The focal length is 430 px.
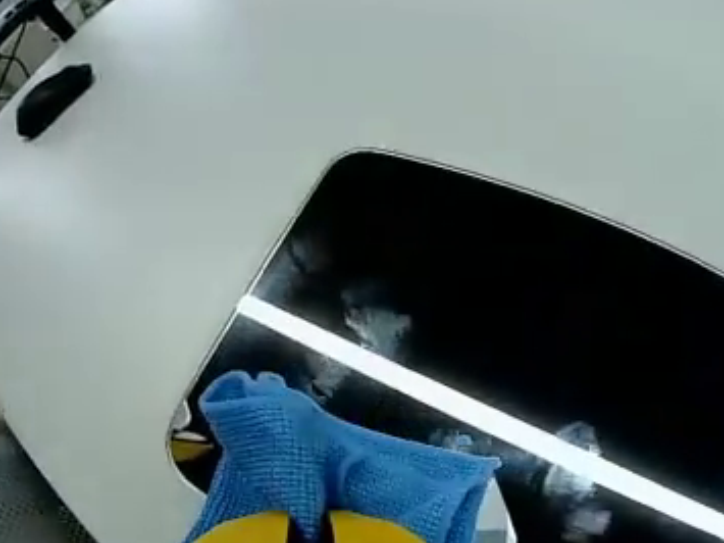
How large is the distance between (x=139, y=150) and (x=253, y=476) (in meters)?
0.24

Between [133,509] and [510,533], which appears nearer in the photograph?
[510,533]

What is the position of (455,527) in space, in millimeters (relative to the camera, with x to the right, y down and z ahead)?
(28, 66, 98)

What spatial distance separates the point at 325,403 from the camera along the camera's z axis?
0.14 m

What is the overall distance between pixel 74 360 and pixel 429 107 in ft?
0.73

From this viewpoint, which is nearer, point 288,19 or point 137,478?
point 137,478

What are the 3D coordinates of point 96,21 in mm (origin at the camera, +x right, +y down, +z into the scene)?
(-401, -429, 515)

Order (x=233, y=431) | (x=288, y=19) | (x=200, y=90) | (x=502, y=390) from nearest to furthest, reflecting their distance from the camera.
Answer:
(x=233, y=431)
(x=502, y=390)
(x=200, y=90)
(x=288, y=19)

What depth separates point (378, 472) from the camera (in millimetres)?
105

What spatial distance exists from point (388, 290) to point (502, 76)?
14.8cm

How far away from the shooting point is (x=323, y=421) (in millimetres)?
111

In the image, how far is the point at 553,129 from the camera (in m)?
0.19

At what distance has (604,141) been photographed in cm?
18.1

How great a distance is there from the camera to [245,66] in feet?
0.89

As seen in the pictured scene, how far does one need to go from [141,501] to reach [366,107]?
0.22m

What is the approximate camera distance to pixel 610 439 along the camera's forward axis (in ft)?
0.38

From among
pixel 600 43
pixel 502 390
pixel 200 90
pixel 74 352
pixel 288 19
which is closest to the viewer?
pixel 502 390

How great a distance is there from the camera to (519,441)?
4.85 inches

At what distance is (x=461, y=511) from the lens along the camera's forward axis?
101 millimetres

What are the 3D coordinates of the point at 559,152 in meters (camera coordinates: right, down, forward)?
(0.094, -0.057, 0.182)

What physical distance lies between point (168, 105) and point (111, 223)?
0.11m

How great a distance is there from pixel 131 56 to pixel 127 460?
1.292ft

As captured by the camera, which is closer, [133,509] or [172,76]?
[133,509]
